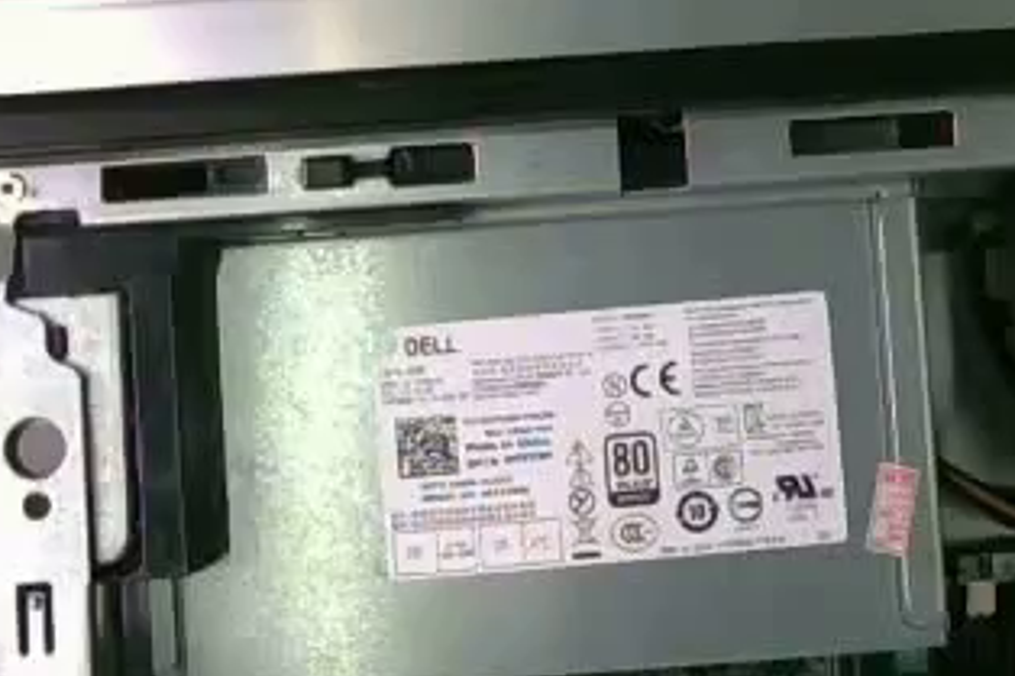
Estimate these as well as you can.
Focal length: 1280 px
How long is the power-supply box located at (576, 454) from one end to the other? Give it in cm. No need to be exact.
12 cm.
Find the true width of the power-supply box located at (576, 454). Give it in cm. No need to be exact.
8 cm.
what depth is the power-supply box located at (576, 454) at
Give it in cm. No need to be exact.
21 cm.
